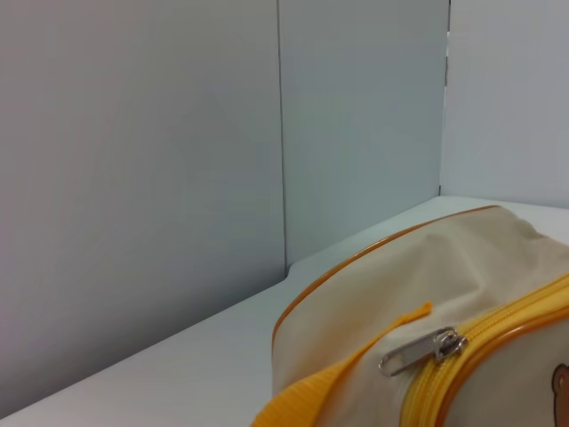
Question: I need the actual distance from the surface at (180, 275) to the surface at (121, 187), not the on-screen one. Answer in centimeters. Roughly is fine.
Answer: 10cm

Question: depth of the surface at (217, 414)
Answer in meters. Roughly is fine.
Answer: 0.34m

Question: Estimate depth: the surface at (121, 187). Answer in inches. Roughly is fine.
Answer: 16in

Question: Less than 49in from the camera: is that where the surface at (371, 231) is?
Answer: yes

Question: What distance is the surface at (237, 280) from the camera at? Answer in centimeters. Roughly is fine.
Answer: 53cm

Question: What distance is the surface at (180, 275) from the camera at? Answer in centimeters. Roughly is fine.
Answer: 47cm

